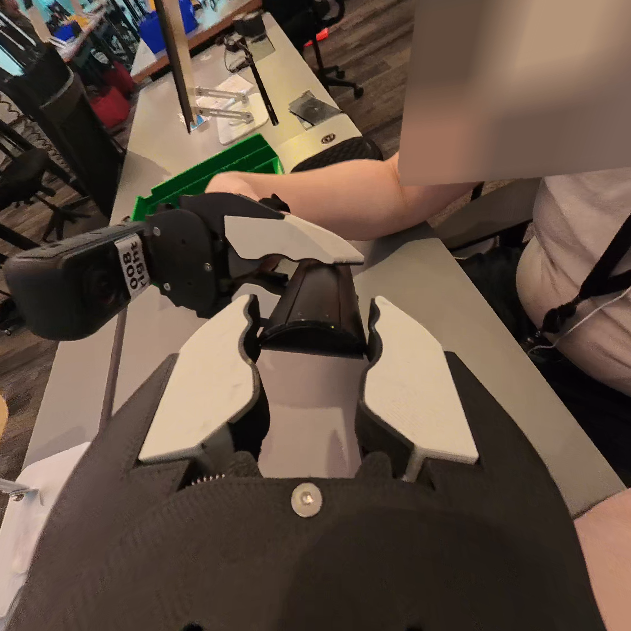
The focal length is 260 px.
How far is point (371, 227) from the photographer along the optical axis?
1.134 feet

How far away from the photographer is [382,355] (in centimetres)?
9.0

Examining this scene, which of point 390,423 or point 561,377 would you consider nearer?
point 390,423

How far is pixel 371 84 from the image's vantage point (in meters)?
1.957

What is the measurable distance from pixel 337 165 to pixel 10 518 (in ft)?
2.228

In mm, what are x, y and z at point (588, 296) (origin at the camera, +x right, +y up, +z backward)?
(297, 20, -288)

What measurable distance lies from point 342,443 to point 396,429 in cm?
26.4

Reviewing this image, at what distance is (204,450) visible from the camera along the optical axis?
6.1 cm

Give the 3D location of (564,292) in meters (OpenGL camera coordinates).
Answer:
(0.305, 0.028, -0.325)

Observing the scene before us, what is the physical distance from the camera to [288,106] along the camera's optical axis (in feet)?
2.595

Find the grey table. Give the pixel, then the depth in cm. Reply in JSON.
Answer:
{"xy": [427, 273], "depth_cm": 36.6}

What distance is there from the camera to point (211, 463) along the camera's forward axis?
0.063m

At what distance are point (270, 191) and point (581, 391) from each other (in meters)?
0.475

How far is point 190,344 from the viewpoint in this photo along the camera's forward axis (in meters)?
0.093

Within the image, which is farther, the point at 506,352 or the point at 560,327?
the point at 560,327

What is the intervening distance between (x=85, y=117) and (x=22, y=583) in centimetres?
133.7

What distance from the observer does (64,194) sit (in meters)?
2.914

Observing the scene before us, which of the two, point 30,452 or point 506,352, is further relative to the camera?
point 30,452
